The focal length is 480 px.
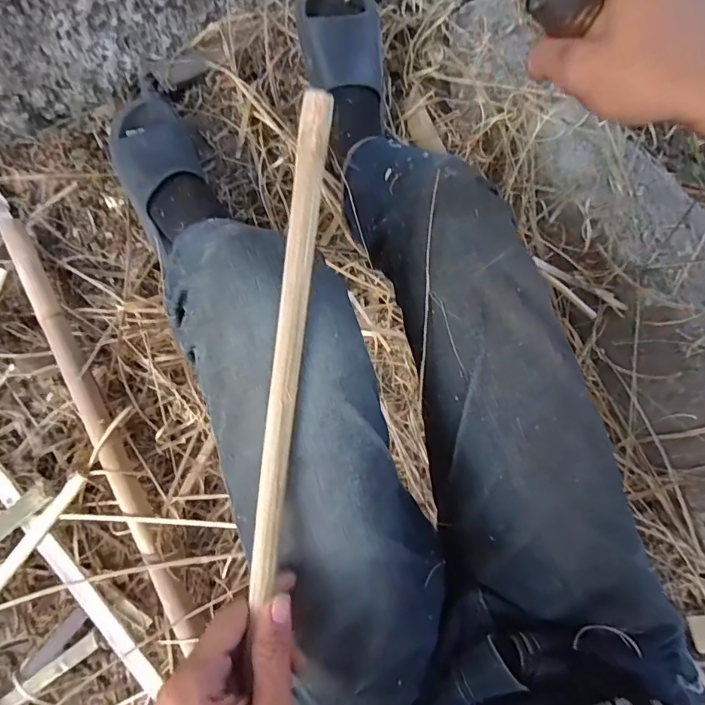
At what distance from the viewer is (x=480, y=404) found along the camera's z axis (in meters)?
0.360

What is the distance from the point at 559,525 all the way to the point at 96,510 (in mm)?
652

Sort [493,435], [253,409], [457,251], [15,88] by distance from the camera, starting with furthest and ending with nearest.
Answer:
[15,88] > [493,435] > [457,251] > [253,409]

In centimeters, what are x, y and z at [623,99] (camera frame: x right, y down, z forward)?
(14.5, -13.6, 25.6)

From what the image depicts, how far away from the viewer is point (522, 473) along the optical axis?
369 millimetres

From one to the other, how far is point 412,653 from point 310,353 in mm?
259

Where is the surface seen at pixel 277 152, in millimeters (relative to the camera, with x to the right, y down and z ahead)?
(-127, -338, 809)

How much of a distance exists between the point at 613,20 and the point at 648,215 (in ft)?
2.020

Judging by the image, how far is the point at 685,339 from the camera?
72.7 cm

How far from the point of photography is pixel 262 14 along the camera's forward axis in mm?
800

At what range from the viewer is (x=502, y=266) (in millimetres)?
333

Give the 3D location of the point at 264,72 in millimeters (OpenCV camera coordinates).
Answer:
(-153, -486, 827)

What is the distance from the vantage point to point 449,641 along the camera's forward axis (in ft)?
1.349

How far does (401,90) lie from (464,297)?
62.9cm

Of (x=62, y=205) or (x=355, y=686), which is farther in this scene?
(x=62, y=205)

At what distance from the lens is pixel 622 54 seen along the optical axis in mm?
246

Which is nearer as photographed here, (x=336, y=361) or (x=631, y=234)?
(x=336, y=361)

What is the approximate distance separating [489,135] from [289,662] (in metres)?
0.809

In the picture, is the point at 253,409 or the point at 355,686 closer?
the point at 253,409

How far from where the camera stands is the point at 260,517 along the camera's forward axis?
28.1 cm

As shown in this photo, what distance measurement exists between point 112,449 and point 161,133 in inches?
18.80

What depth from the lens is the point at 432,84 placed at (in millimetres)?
832

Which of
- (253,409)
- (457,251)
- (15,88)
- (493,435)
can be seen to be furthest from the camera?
(15,88)
